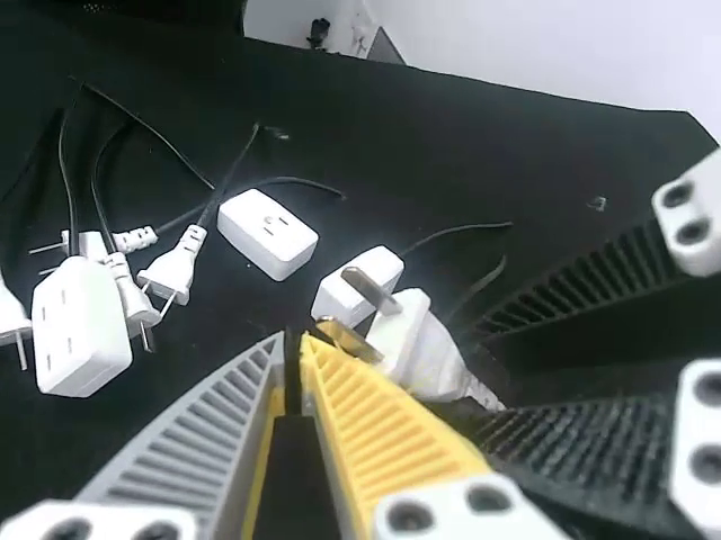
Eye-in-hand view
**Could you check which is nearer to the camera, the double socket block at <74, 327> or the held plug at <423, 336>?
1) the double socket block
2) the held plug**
2

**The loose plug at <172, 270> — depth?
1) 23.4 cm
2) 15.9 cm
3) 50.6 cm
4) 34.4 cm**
1

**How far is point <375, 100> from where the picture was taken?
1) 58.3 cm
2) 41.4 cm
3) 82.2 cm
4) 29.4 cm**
2

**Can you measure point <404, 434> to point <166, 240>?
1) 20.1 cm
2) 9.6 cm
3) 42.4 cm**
1

